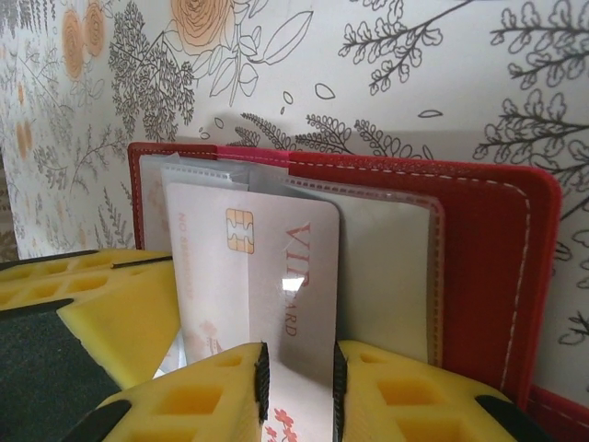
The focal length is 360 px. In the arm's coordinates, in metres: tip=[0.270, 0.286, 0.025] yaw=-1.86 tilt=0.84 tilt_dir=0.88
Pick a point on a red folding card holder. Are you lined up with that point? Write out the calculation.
Red folding card holder: at (502, 209)
Spot straight below the gripper: (301, 357)
Gap right in the picture ≈ 0.042 m
Gap up in the picture ≈ 0.041 m
Picture right, in the arm's axes = (cos(yaw), sin(yaw)) = (cos(-1.86), sin(-1.86)) = (-0.285, -0.958)
Picture up, in the arm's axes = (-sin(yaw), cos(yaw)) = (0.958, -0.285)
Move = gap right × picture right + gap up × picture up = 0.042 × (-0.285, -0.958) + 0.041 × (0.958, -0.285) = (0.027, -0.052) m
Target = tip + move = (0.270, 0.286) + (0.027, -0.052) = (0.297, 0.234) m
Length of the move = √(0.027² + (-0.052)²) = 0.059 m
Lined up (within 0.02 m)? 0.059 ≥ 0.02, so no
